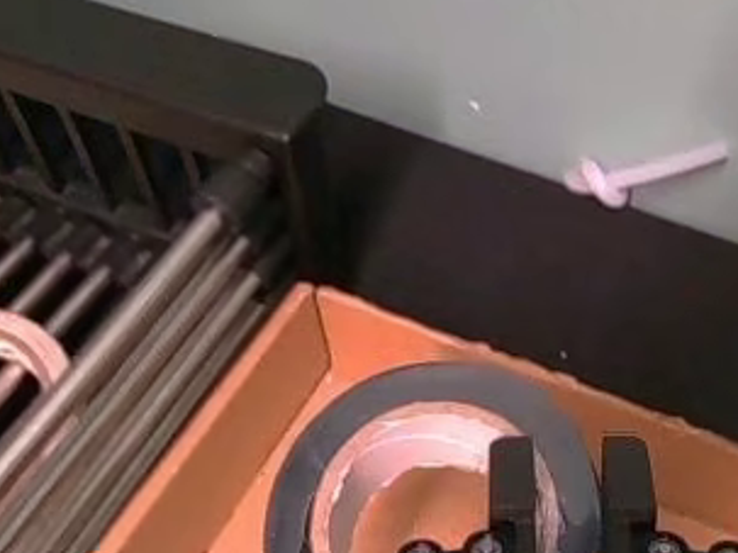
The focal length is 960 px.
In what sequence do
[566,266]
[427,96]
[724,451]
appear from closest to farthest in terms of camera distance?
[724,451] → [566,266] → [427,96]

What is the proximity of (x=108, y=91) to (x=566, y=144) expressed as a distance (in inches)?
6.43

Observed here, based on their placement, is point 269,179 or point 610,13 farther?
point 610,13

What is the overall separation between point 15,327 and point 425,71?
16.8 cm

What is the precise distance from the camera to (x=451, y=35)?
0.347m

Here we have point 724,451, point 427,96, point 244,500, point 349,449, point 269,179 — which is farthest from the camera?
point 427,96

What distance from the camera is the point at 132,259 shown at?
33.8cm

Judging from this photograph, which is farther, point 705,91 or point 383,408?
point 705,91

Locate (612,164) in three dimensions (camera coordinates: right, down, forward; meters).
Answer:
(0.090, -0.042, 0.348)

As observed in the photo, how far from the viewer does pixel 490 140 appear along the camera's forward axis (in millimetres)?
377

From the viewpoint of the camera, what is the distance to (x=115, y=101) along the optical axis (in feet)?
0.932

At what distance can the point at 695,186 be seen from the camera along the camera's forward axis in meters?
0.332

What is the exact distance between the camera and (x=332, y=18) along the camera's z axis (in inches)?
14.83

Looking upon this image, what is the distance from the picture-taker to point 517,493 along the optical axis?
0.168 meters

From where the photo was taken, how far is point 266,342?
27.5cm

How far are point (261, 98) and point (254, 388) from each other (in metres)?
0.079

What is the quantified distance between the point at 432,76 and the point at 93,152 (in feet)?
0.413

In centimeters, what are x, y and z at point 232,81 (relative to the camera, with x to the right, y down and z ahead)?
(-3.8, -5.5, 27.4)

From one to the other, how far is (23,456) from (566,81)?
209 mm

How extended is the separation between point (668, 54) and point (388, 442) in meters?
0.174

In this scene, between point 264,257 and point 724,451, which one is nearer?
point 724,451

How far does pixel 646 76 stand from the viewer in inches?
12.19

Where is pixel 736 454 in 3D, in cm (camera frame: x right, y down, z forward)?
(9.3, 4.6, 23.7)
